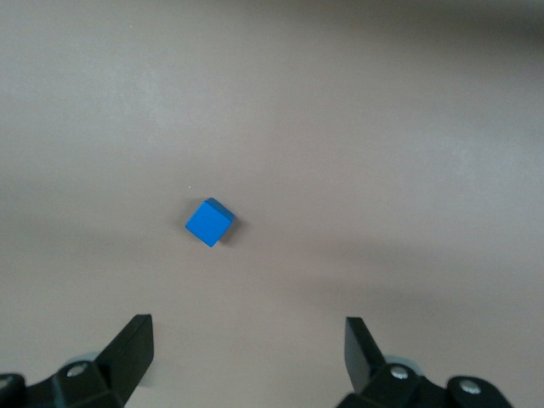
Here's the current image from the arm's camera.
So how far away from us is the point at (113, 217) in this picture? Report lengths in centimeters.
It's roughly 51.6 centimeters from the lens.
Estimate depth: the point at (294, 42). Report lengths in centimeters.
It's about 48.1 centimeters away.
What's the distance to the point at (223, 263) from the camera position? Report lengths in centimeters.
Roughly 52.7 centimeters.
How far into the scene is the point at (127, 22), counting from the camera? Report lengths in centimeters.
The point at (127, 22) sits about 47.6 centimeters away.
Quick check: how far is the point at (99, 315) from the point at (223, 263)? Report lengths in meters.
0.227 meters
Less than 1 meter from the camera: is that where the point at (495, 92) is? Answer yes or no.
Yes.
